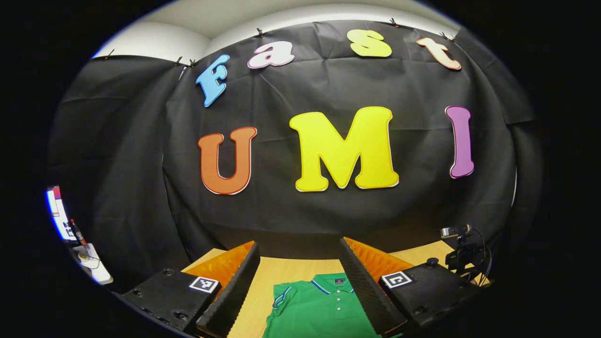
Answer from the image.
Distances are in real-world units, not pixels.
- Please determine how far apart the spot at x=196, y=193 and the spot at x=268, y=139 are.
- 42.8 cm
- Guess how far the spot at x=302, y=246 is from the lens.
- 48.5 cm
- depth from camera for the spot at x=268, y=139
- 48.9 cm
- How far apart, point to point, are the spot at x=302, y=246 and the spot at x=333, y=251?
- 11.7 cm
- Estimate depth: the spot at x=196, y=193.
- 55.2 cm
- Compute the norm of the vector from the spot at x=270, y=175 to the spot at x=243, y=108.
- 30.0 cm
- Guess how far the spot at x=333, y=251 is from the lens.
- 47.1 cm
